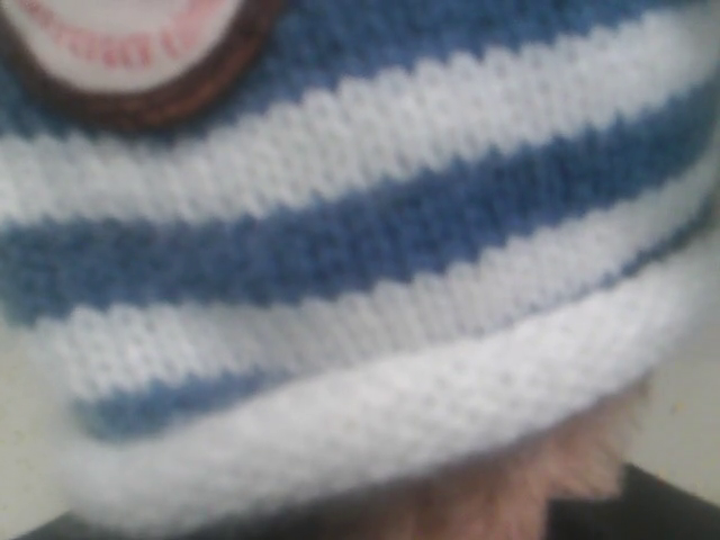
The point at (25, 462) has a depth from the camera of 10 inches.
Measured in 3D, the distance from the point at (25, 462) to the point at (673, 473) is 10 inches.
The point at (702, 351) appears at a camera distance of 6 inches.
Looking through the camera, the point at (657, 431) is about 6 inches away.
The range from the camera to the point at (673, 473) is 6 inches.
